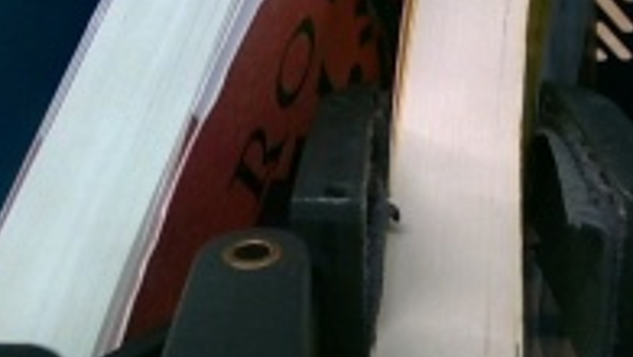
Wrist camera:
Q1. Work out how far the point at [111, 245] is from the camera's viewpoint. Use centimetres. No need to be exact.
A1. 7

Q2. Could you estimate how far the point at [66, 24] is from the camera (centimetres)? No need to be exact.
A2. 12

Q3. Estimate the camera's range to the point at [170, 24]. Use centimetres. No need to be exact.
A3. 9

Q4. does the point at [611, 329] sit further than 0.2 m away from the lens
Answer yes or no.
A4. No

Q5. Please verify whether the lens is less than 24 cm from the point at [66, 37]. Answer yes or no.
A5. Yes

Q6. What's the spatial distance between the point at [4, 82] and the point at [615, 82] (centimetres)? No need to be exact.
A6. 24

